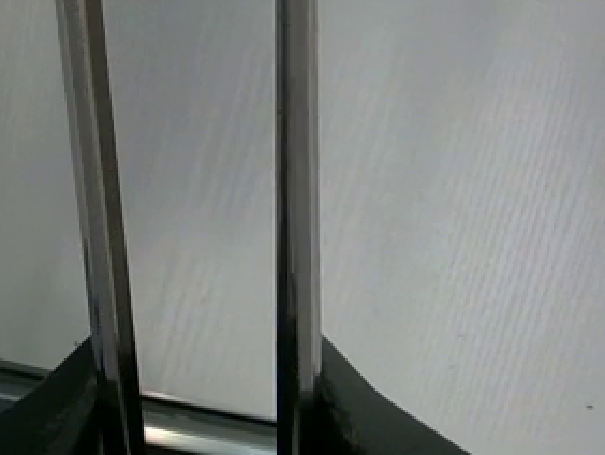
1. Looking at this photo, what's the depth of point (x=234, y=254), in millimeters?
333
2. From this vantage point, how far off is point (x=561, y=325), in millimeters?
356
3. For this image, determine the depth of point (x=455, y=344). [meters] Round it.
0.35
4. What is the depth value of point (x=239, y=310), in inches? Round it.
13
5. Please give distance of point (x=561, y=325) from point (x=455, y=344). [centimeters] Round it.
4
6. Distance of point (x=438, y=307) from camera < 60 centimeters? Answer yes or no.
Yes
